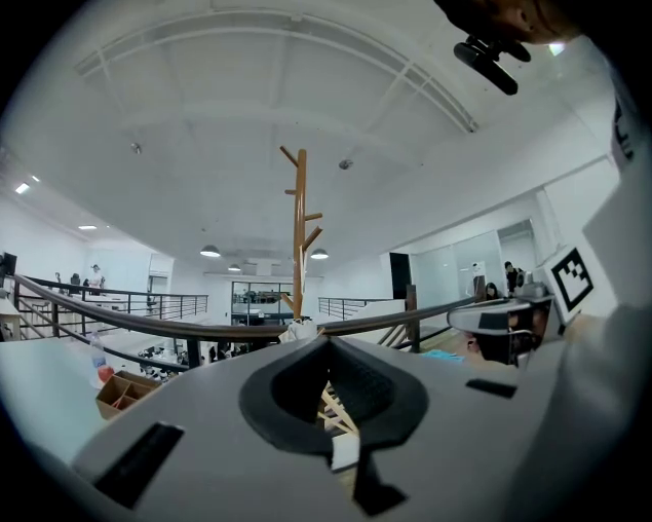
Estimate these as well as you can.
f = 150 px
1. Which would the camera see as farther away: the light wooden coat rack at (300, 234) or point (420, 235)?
point (420, 235)
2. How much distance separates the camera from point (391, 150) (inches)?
about 94.6 inches
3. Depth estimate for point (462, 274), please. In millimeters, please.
about 3522 millimeters
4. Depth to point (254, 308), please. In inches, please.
about 257.1 inches
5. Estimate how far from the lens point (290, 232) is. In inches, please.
about 201.9 inches
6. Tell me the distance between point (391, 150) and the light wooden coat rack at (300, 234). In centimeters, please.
about 306.8 centimeters
